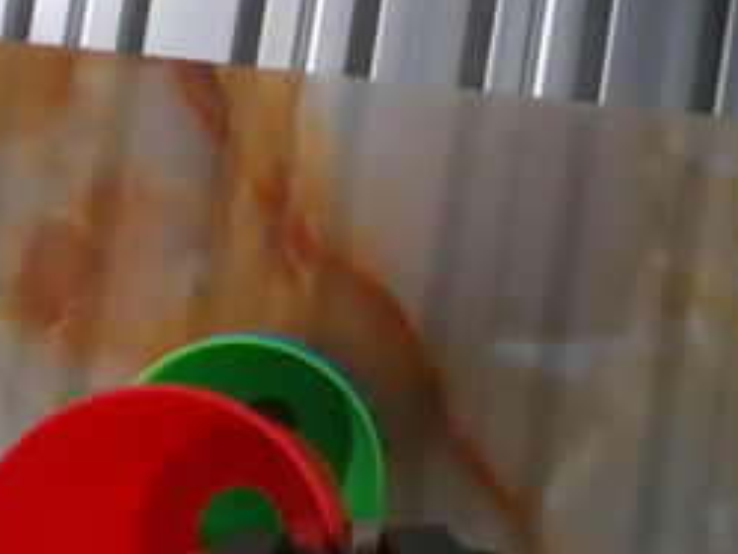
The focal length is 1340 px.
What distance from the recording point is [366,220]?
45.7 cm

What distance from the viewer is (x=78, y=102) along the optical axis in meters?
0.46

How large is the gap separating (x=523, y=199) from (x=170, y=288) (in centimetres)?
12.4

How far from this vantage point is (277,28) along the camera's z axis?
18.00 inches

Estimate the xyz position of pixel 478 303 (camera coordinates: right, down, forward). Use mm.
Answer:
(37, 9, 457)

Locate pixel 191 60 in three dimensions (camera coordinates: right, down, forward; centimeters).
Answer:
(-6.1, -7.5, 45.7)

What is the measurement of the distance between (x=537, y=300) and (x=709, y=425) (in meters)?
0.07

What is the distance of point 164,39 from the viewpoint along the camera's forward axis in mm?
458

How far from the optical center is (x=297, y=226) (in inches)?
18.01

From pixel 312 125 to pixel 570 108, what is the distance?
0.09 metres

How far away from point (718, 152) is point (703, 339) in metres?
0.06

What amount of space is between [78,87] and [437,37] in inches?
4.92

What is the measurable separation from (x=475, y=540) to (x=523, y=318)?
76 mm

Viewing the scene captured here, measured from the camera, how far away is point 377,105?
45.6 cm

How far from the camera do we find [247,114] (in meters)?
0.46

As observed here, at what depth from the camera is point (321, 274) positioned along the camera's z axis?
0.46 m

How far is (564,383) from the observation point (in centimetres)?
45.8

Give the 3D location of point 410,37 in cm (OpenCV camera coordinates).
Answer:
(1.4, -8.3, 45.7)
